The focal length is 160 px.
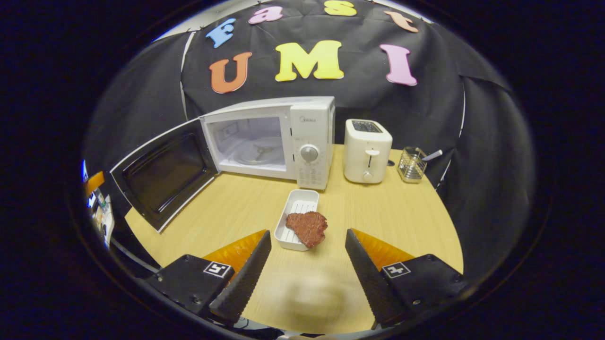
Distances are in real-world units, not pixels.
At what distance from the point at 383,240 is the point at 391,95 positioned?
76.1 centimetres

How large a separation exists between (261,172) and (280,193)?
0.347ft

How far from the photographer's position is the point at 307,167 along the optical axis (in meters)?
0.381

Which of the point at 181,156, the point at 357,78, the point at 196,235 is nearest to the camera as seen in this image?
the point at 196,235

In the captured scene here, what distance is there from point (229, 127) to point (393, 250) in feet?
2.066

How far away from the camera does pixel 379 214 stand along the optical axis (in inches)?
13.37

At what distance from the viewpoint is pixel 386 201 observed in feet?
1.227

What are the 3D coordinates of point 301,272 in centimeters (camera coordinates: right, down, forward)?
(-0.8, 20.5, 22.4)

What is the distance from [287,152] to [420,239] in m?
0.419

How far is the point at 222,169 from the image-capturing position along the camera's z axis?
1.610 ft

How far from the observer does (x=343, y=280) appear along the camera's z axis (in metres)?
0.202

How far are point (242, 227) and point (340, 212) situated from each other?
0.791 ft

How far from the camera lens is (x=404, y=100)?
0.583 meters

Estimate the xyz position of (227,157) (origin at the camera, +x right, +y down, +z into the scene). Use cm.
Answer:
(-29.6, -7.3, 51.5)

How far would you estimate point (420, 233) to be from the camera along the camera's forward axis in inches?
10.06

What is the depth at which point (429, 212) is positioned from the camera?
30.3 centimetres

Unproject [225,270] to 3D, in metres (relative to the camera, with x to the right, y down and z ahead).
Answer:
(-0.048, 0.065, 0.063)

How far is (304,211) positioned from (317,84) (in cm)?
71.3

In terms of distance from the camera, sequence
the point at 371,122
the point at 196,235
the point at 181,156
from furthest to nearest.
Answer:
the point at 371,122
the point at 181,156
the point at 196,235

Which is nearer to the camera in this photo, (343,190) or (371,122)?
(343,190)

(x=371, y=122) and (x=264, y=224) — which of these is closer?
(x=264, y=224)

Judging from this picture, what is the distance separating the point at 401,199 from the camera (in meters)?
0.371
